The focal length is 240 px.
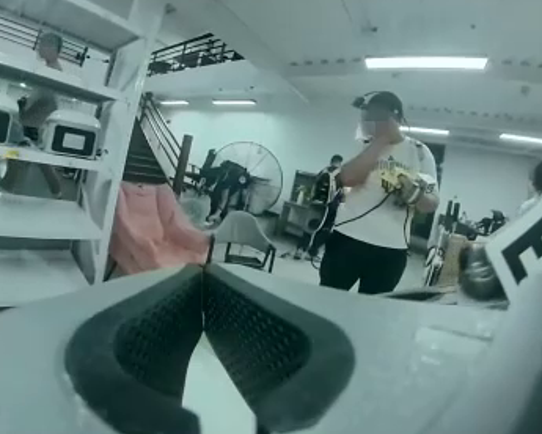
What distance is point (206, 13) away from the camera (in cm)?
185.0

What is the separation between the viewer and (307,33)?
241.1cm

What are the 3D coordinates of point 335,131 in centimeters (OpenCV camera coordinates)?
(125.6, -152.9, 434.6)

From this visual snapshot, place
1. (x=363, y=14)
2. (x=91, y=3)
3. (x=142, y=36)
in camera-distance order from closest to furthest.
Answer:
(x=91, y=3) → (x=142, y=36) → (x=363, y=14)

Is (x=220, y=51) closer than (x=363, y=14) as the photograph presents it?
No

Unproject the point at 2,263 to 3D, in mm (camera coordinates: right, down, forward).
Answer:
(-1730, 477, 1016)

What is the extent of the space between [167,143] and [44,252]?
14.019 ft

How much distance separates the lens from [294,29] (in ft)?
7.631

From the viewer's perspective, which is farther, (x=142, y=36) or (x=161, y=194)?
(x=161, y=194)

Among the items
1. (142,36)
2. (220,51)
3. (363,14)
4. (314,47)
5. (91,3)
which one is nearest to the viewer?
(91,3)

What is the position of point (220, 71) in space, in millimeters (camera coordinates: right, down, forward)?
(-844, -2716, 3854)

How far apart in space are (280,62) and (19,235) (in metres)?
3.783

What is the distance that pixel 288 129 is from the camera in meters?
4.625

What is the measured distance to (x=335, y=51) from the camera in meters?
2.732

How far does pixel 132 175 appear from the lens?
13.927 ft

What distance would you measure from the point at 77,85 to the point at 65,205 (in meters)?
0.964

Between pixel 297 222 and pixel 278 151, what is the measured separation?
143.4 cm

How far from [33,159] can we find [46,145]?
0.358ft

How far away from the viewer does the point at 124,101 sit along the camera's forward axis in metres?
1.083

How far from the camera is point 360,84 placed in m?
3.550

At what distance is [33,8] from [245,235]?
7.551 ft

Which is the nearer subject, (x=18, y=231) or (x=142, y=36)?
(x=18, y=231)

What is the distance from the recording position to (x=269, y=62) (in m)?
3.038
